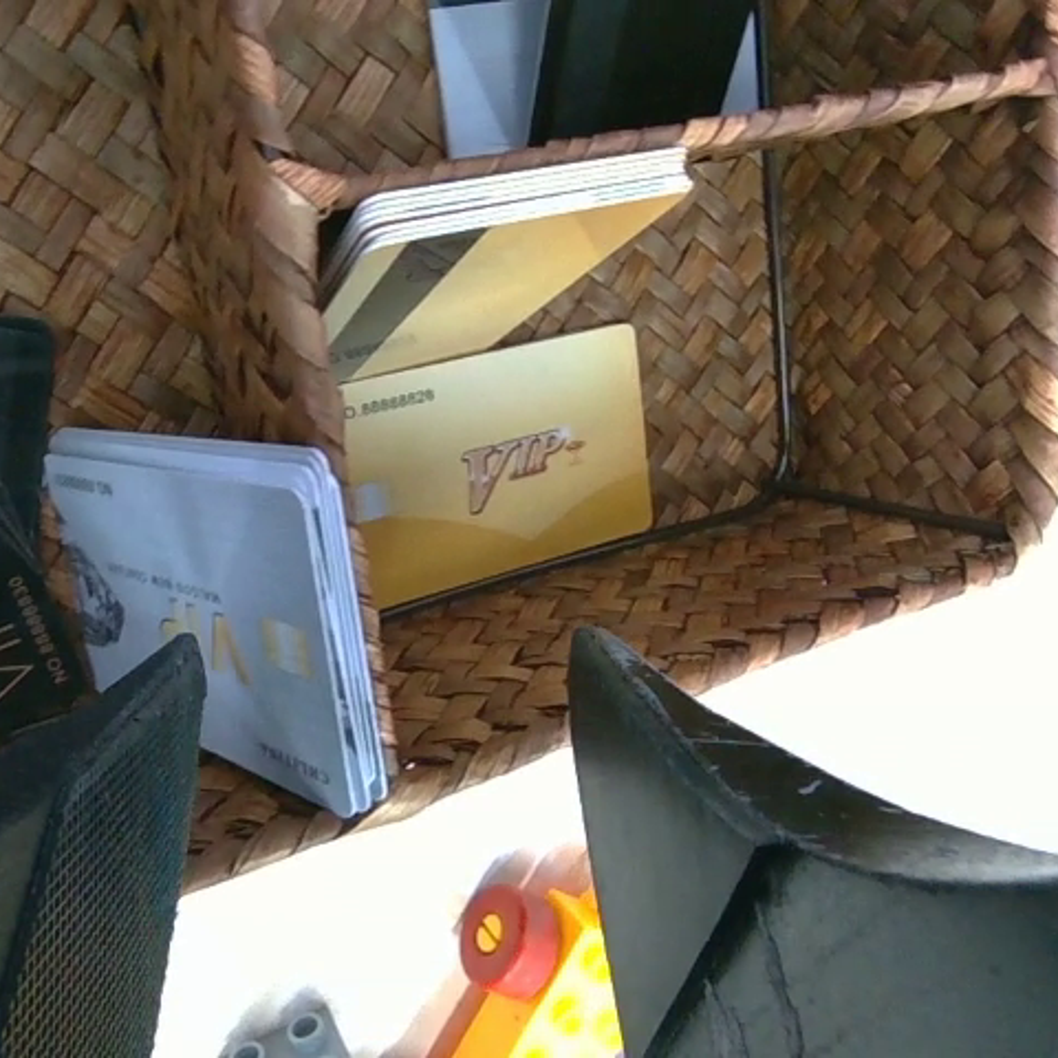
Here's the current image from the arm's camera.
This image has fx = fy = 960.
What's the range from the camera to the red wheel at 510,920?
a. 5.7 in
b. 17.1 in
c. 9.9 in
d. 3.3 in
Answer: c
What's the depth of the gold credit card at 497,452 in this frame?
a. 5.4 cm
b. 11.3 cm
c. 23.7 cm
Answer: c
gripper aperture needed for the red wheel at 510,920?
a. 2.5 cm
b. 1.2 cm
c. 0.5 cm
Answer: a
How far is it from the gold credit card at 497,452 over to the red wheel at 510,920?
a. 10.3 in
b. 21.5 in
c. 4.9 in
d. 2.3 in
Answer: c
